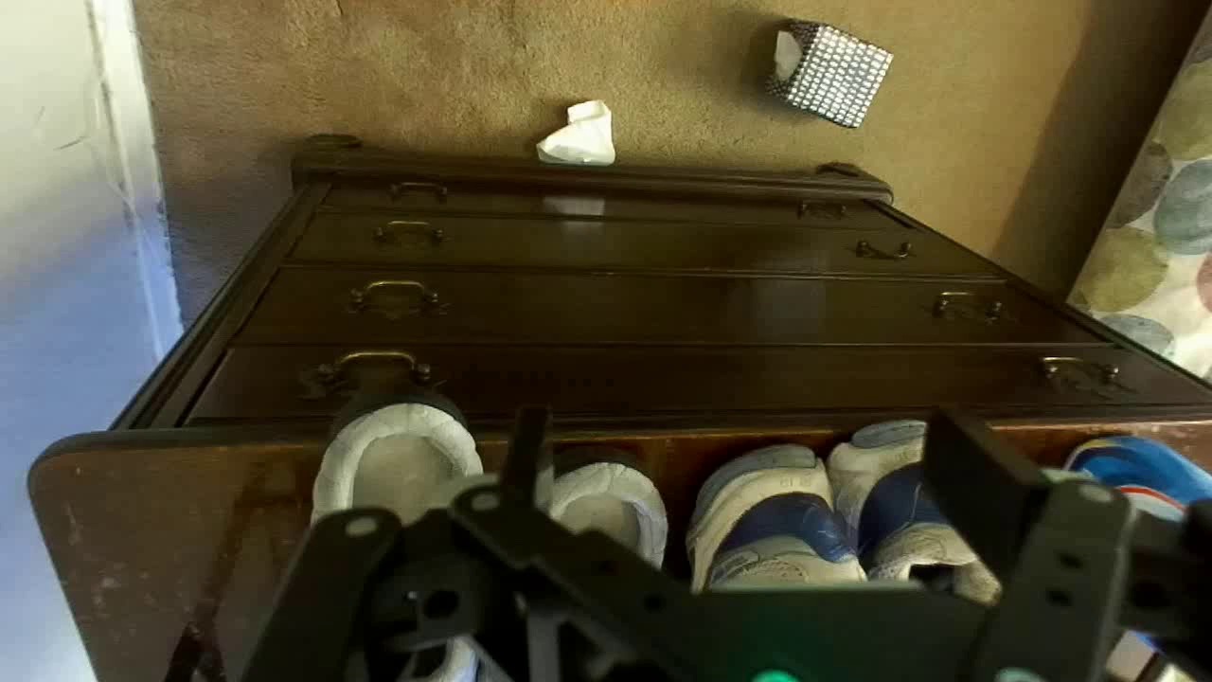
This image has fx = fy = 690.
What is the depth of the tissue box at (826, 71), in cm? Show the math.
Physical size ≈ 16.0 cm
Endpoints: (777, 51), (875, 92)
Size in the image = √((875 - 777)² + (92 - 51)²) = 106 px
Distance from the camera = focal length × physical size / size in the image = 690 × 16.0 / 106 = 104.2 cm
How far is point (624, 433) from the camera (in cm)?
43.6
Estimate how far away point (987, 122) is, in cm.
122.0
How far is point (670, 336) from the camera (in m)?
0.584
